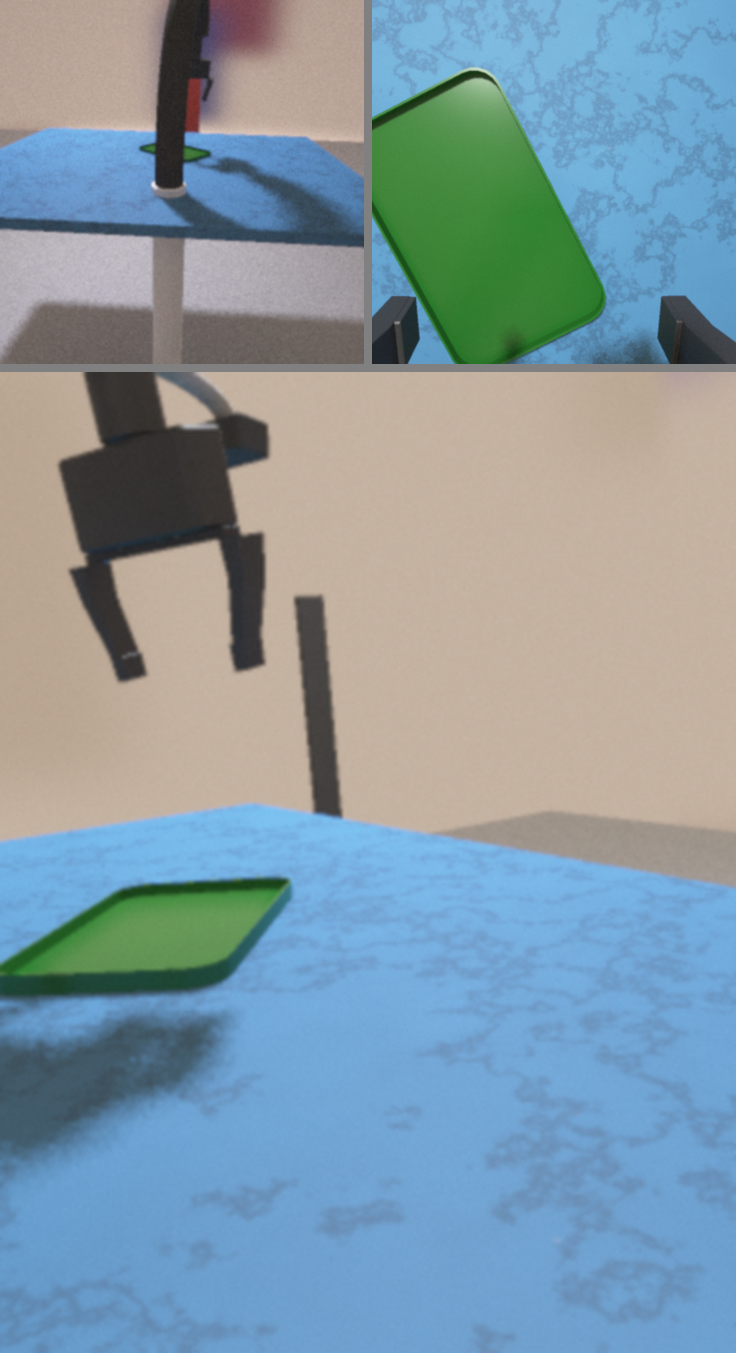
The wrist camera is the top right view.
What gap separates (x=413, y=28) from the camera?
31.0 centimetres

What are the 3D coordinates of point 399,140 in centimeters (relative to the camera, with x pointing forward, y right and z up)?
(31.4, -13.8, 3.7)

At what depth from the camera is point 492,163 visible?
1.044ft

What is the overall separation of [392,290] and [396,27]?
238 mm

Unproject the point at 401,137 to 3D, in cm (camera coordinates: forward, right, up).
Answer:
(31.3, -13.6, 4.0)

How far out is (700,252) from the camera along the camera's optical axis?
0.335m

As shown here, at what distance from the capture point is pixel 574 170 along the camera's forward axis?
1.065ft

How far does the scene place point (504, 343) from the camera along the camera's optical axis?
0.331m

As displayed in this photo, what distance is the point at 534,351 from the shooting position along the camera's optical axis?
0.335m

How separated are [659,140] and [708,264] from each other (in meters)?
0.124

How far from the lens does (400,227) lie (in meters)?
0.319

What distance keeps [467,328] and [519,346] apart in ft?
0.169

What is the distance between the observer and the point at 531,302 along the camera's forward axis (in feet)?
1.079

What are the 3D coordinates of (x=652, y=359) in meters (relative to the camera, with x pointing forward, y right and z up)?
(0.340, 0.094, -0.169)

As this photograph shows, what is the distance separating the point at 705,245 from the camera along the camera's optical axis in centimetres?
33.4

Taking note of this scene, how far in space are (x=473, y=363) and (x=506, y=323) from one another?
0.163 ft
